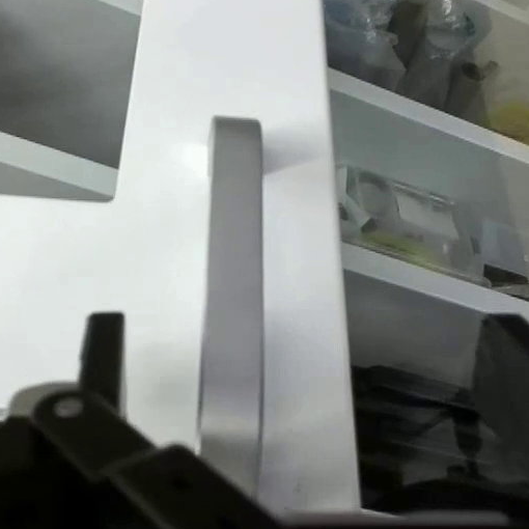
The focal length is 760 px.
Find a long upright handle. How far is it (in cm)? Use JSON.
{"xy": [235, 300], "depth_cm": 16.4}
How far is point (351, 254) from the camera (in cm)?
59.2
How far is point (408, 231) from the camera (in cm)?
77.5
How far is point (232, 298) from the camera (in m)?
0.165
